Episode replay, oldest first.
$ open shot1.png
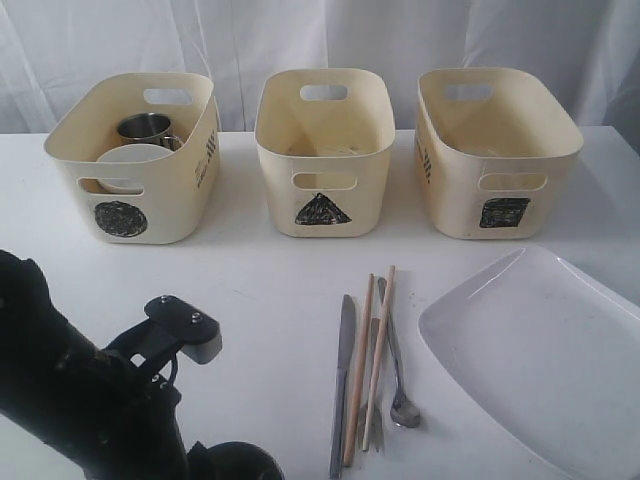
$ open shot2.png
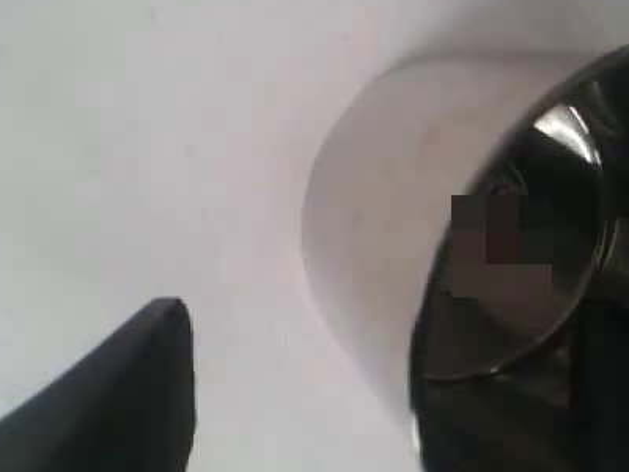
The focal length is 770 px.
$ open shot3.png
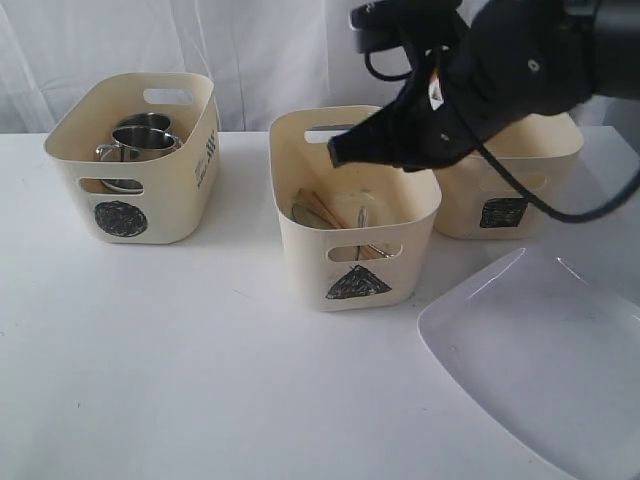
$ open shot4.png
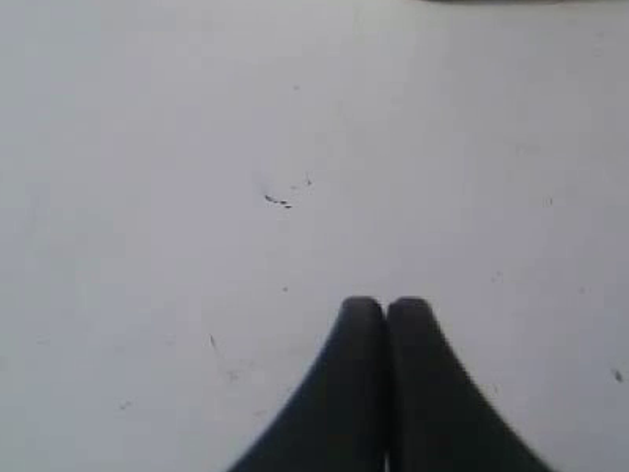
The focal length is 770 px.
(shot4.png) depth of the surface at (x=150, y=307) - 28 cm
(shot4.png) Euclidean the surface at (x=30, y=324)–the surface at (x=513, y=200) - 18 cm
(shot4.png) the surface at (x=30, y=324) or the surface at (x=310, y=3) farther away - the surface at (x=310, y=3)
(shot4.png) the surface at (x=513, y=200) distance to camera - 29 cm
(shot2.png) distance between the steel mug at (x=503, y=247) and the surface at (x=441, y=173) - 8 cm
